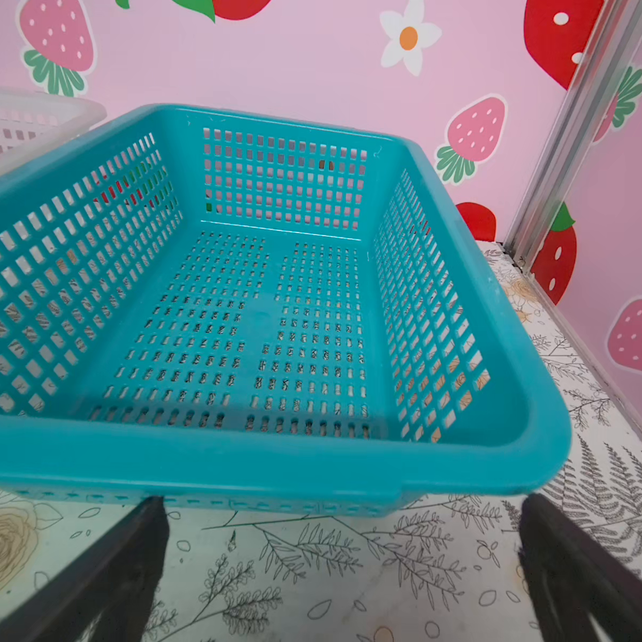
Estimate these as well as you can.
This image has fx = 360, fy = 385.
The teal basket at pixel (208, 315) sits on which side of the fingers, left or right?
Left, as far as I can tell.
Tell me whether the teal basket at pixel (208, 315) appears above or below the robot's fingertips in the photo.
In the photo, the teal basket at pixel (208, 315) is above the robot's fingertips.
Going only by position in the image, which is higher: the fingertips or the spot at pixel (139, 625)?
In the image, the fingertips appear higher than the spot at pixel (139, 625).
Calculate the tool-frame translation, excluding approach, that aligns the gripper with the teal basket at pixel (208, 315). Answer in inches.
Move the gripper 4.3 in to the left and 1.6 in down.
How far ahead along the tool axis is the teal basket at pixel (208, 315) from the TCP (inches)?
7.6 in from the fingertips.
